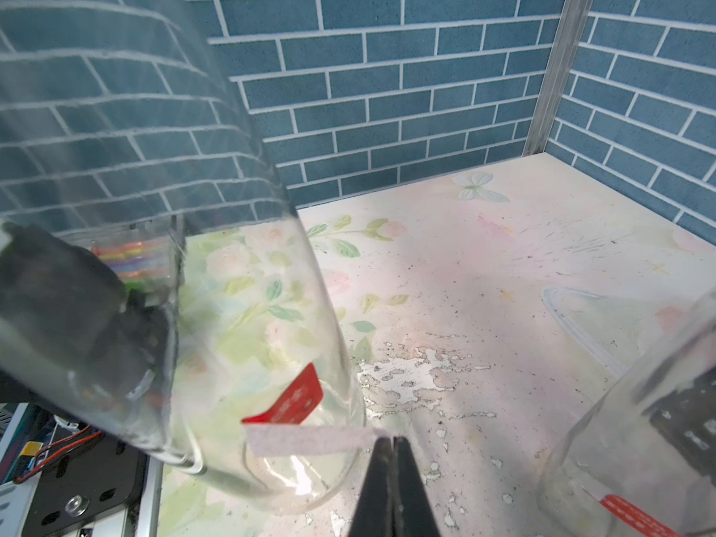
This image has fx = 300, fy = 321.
the spot at (72, 452) compared to the spot at (632, 254), nearer ... The spot at (72, 452)
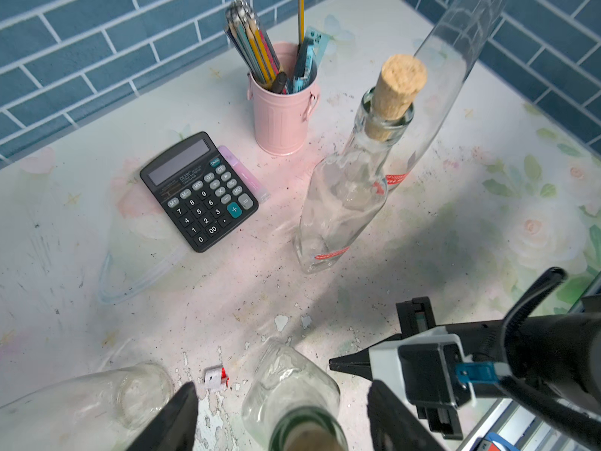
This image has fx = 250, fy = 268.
the spot at (93, 368) compared to the spot at (546, 247), nearer ... The spot at (93, 368)
